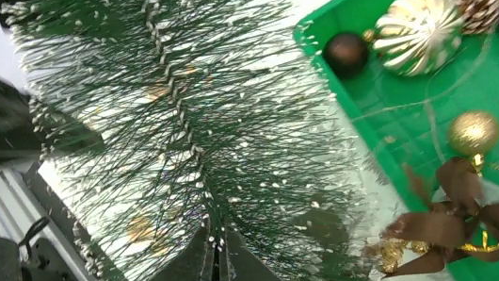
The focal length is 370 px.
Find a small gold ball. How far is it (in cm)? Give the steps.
Pixel: (474, 132)
Opposite edges: (474, 110), (474, 154)
Size in the image = 154 - 110 = 44 px
Actual size ≈ 3.7 cm
Distance from the camera = focal length × actual size / size in the image = 370 × 3.7 / 44 = 31.1 cm
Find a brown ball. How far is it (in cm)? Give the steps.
Pixel: (346, 50)
Opposite edges: (333, 36), (361, 71)
Size in the image = √((361 - 333)² + (71 - 36)²) = 45 px
Actual size ≈ 4.6 cm
Distance from the camera = focal length × actual size / size in the image = 370 × 4.6 / 45 = 37.8 cm
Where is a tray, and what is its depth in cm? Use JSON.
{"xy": [399, 139], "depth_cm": 36.0}
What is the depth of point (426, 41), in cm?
32.0
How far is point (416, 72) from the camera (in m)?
0.346
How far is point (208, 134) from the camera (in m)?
0.147
